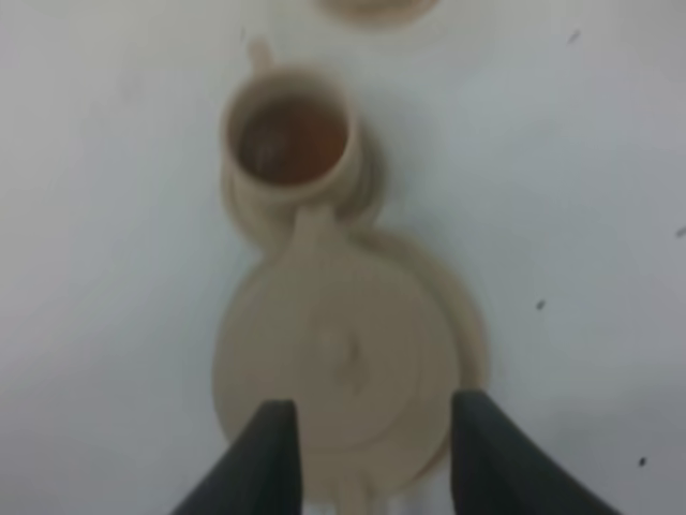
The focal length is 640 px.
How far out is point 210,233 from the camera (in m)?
0.30

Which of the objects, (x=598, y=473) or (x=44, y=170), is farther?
(x=44, y=170)

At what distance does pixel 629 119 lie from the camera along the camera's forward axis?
0.994ft

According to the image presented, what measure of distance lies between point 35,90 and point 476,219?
0.22 m

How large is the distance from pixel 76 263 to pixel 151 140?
0.219 ft

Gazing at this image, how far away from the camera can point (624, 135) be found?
301 millimetres

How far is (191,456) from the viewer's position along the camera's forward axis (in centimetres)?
27.5

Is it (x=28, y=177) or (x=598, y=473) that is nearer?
(x=598, y=473)

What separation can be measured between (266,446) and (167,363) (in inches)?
7.86

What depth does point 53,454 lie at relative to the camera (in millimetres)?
276

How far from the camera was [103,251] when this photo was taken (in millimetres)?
297

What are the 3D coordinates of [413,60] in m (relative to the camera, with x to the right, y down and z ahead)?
(0.035, -0.097, 0.314)

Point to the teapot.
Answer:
[343, 354]

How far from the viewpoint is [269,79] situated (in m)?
0.27

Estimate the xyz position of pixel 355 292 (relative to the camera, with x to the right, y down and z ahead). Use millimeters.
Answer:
(6, 14, 283)

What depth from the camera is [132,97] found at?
0.31 m

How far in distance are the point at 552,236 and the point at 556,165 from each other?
34 millimetres
